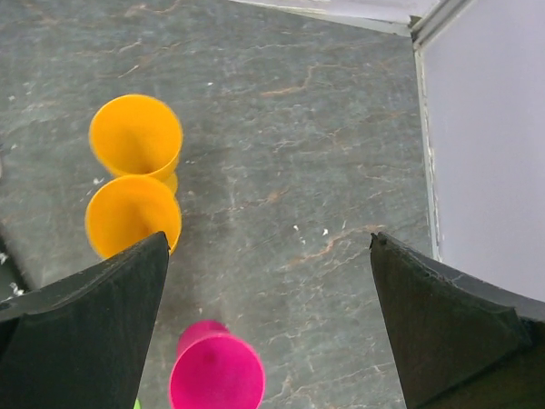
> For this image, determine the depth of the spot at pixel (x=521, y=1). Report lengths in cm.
That's 49.5cm.
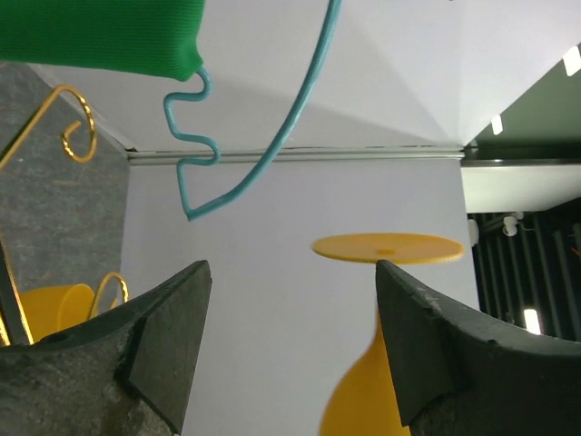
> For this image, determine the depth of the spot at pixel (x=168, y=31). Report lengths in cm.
That's 17.0cm.
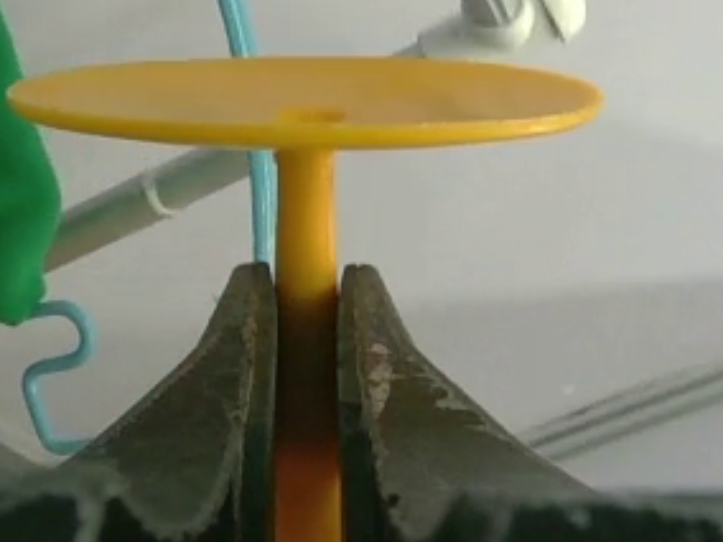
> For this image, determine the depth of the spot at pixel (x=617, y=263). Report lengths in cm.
That's 86.3cm.
